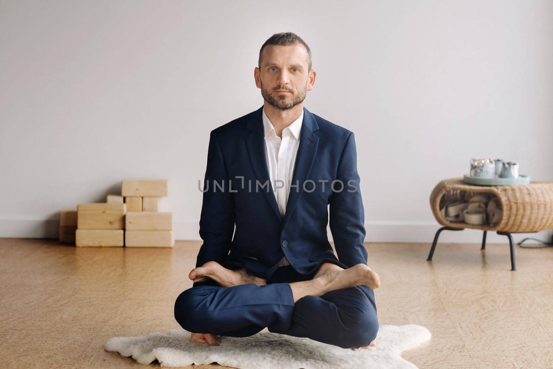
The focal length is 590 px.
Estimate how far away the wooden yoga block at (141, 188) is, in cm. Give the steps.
Opposite edges: (121, 188), (167, 188)
Actual size ≈ 32.3 cm
Size in pixels = 167 - 121 = 46 px
Depth = focal length * actual size / size in pixels = 590 * 32.3 / 46 = 414.3 cm
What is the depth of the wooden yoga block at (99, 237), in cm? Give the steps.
Opposite edges: (75, 238), (124, 238)
Actual size ≈ 32.8 cm
Size in pixels = 124 - 75 = 49 px
Depth = focal length * actual size / size in pixels = 590 * 32.8 / 49 = 394.9 cm
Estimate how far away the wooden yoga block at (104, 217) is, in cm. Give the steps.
Opposite edges: (76, 216), (124, 216)
Actual size ≈ 32.3 cm
Size in pixels = 124 - 76 = 48 px
Depth = focal length * actual size / size in pixels = 590 * 32.3 / 48 = 397.0 cm
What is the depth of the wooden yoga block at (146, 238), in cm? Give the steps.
Opposite edges: (124, 239), (174, 239)
Actual size ≈ 33.8 cm
Size in pixels = 174 - 124 = 50 px
Depth = focal length * actual size / size in pixels = 590 * 33.8 / 50 = 398.8 cm
